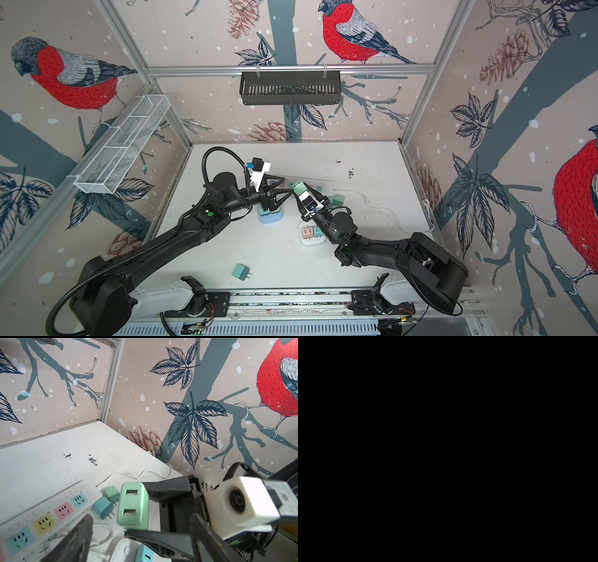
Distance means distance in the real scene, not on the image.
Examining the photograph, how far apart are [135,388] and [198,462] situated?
19.74 inches

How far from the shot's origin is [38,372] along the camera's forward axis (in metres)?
0.41

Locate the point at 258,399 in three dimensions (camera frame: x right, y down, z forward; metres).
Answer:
(0.415, -0.179, 0.506)

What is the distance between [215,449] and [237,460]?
10.5cm

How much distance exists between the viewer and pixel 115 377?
27.49 inches

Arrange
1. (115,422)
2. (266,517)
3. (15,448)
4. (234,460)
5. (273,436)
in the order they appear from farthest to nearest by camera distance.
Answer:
(115,422) > (234,460) > (273,436) > (15,448) > (266,517)

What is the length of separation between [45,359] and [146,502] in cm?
57.2

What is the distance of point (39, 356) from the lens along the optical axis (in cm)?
39.2

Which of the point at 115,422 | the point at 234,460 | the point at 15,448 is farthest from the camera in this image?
the point at 115,422

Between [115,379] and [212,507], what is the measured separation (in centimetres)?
75.6

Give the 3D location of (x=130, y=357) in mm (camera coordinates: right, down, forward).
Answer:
(-96, -441, 627)

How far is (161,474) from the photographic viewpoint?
0.62 meters

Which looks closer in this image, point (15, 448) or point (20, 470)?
point (20, 470)

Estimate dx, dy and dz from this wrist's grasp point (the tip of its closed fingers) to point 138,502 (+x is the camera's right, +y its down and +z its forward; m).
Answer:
(-0.003, 0.000, 0.030)

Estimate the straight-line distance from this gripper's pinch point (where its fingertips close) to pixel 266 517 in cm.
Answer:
9.5

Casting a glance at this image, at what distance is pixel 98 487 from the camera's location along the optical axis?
0.43 metres

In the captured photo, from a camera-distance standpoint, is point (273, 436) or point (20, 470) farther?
point (273, 436)

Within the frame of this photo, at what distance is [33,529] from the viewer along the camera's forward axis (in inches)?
9.92

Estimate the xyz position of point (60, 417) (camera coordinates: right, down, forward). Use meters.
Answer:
(-0.422, -0.145, 0.569)

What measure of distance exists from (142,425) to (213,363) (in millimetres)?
421

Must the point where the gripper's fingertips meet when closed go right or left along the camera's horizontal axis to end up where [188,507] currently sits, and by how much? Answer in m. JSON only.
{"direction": "right", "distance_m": 0.058}

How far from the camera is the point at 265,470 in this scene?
602mm

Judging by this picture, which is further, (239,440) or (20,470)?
(239,440)

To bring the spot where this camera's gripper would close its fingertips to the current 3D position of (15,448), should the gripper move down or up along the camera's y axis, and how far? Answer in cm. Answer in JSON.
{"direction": "up", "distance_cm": 5.4}

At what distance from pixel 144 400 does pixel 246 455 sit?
21.50 inches

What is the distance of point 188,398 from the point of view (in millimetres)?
588

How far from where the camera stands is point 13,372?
355 millimetres
